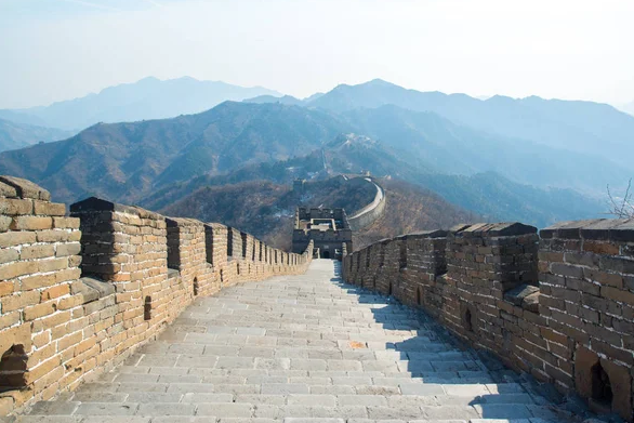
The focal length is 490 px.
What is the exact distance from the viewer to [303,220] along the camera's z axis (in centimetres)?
4870

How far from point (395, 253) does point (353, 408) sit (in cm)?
612

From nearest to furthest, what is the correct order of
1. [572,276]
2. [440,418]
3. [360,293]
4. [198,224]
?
[440,418] < [572,276] < [198,224] < [360,293]

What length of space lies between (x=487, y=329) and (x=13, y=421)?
4.01m

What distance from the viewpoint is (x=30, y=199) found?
298cm

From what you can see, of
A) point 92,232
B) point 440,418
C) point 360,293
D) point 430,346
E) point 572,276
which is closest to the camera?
point 440,418

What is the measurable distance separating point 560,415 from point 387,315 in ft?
14.3

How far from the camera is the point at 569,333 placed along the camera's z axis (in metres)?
3.56

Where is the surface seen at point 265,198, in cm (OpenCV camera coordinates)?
(-781, -197, 7505)

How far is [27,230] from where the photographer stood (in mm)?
2946

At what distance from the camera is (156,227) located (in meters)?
5.11

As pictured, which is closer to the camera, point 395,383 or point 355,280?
point 395,383

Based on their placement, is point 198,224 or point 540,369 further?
point 198,224

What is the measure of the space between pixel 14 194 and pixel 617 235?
3646 millimetres

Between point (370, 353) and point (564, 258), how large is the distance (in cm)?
210

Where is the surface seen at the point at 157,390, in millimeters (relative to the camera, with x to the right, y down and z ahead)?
(-1117, 1250, 3463)

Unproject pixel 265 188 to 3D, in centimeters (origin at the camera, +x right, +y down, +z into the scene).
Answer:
(-816, -360, 7836)

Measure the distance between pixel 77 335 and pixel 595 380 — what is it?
3.55 metres

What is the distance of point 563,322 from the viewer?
364 cm

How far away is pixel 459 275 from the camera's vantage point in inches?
221

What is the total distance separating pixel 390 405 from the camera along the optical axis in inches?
125

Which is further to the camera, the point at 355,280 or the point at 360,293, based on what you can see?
the point at 355,280

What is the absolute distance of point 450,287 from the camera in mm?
5938
